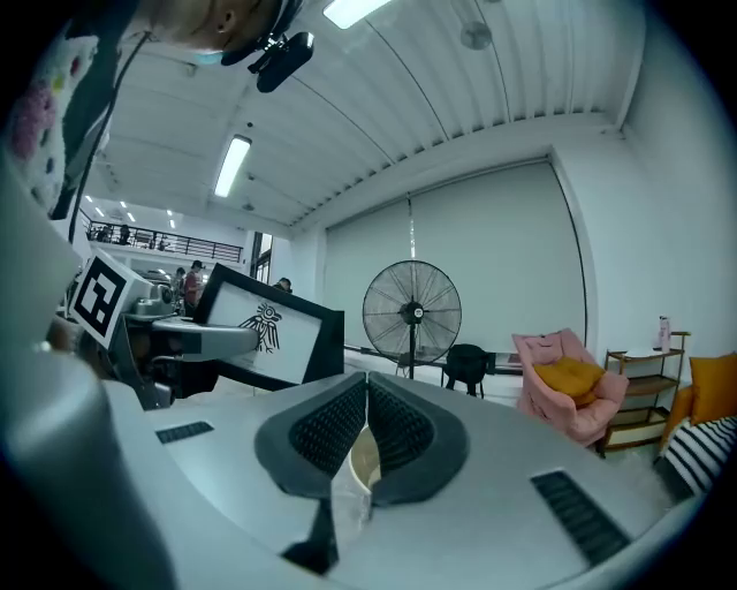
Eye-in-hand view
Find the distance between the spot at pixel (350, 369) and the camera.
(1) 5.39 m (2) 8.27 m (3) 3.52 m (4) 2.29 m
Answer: 4
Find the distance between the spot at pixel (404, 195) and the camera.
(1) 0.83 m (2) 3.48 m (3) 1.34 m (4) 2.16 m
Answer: 4
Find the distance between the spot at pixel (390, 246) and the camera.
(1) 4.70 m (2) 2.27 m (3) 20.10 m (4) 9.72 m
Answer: 2
